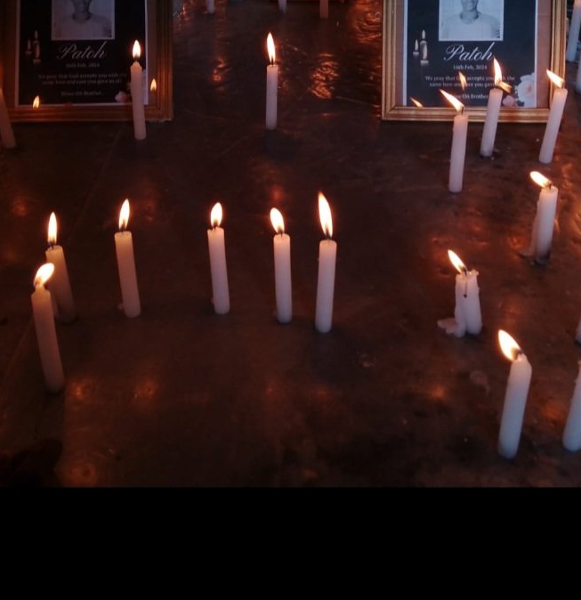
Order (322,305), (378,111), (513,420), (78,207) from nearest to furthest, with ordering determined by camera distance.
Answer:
(513,420) → (322,305) → (78,207) → (378,111)

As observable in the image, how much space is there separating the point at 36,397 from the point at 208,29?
2.15 m

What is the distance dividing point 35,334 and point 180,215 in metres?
0.56

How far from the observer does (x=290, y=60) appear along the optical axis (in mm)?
3190

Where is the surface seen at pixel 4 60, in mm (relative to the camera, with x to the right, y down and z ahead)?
(-895, -748, 2663)

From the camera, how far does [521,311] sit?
1.93 m

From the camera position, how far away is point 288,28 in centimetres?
344

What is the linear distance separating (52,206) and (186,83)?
0.90 metres

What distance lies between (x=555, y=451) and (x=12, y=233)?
1402 millimetres

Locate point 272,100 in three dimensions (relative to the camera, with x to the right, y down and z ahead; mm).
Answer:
(-55, -617, 2652)

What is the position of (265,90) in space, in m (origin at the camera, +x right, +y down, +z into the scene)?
(-0.09, -0.73, 2.98)

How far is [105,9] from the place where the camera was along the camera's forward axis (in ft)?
8.74

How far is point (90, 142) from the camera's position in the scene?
2.63m

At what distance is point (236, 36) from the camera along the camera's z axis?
3.38 meters

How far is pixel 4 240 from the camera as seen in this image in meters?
2.18

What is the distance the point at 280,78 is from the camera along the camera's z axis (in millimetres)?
3046

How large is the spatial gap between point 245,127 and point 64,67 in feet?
1.97

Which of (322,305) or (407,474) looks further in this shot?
(322,305)

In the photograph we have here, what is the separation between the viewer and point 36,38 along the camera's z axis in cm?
266

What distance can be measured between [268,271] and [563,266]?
0.70 metres

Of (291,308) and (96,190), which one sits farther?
(96,190)

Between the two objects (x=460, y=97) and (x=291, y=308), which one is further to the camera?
(x=460, y=97)

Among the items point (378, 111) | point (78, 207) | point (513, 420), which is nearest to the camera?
point (513, 420)
